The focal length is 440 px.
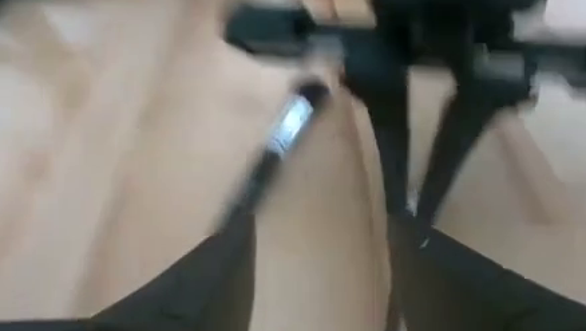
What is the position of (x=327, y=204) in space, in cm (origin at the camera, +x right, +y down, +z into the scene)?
(1.7, 1.9, 21.9)

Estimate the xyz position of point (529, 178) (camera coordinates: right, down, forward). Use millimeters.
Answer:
(118, 7, 218)

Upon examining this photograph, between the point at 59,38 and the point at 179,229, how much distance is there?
263 millimetres

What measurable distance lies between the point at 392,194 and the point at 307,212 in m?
0.047

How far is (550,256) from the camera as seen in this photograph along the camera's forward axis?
188mm

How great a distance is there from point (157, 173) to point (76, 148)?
0.210ft

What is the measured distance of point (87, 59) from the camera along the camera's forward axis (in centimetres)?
34.5

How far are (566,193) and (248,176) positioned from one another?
0.516ft

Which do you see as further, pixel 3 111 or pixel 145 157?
pixel 3 111

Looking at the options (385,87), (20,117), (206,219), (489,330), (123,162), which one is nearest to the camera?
(489,330)

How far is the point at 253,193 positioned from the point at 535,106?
17.2cm

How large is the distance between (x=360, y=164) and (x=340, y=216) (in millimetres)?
37

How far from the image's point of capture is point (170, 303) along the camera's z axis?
0.201 ft

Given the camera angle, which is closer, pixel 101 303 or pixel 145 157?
pixel 101 303

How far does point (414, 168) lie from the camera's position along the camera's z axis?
9.08 inches

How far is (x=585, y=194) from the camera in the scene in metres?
0.209

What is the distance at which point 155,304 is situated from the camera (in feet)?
0.200

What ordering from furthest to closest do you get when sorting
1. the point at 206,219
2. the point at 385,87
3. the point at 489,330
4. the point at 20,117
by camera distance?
the point at 20,117, the point at 206,219, the point at 385,87, the point at 489,330

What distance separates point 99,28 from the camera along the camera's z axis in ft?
1.252

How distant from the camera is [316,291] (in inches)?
7.35

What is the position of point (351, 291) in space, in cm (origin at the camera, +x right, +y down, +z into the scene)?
(2.5, 5.3, 18.5)

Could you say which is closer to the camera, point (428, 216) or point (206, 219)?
point (428, 216)

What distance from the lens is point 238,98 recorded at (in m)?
0.288
